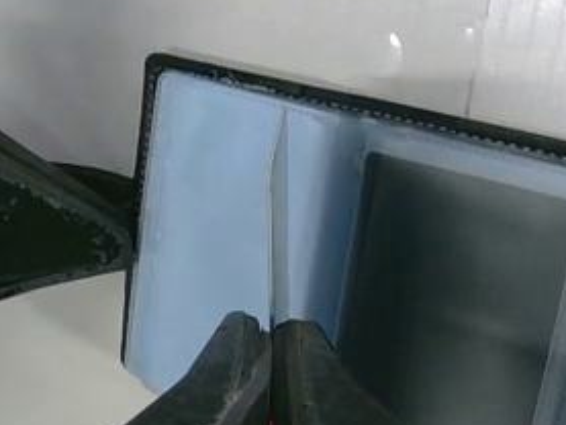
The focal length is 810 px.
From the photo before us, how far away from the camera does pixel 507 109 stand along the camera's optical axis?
7.14 inches

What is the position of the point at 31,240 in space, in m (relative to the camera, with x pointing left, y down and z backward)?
(0.071, 0.008, -0.227)

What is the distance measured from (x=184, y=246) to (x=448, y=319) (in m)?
0.083

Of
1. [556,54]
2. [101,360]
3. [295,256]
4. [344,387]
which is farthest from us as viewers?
[101,360]

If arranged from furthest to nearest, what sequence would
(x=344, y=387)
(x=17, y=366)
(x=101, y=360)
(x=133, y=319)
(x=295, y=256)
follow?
(x=17, y=366) → (x=101, y=360) → (x=133, y=319) → (x=295, y=256) → (x=344, y=387)

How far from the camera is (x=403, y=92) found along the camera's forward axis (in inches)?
7.75

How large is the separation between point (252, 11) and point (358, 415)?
0.152 m

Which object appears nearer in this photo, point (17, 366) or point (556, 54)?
point (556, 54)

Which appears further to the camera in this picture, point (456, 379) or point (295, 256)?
point (295, 256)

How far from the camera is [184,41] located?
238mm

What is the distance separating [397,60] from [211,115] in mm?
55

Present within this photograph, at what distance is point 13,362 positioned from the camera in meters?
0.306

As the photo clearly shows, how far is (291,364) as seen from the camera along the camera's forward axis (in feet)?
0.374

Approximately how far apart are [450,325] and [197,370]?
0.088 m

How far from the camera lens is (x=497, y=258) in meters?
0.175

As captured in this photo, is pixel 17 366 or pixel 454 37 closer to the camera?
pixel 454 37

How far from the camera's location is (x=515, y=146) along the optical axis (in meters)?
0.180

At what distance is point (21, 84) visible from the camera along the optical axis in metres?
0.288

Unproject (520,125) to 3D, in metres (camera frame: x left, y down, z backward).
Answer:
(-0.053, -0.019, -0.180)

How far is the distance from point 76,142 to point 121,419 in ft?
0.314

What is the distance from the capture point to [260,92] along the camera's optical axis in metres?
0.216

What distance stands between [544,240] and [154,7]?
0.138m

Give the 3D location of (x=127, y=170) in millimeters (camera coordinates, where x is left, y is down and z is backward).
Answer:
(50, -13, -258)
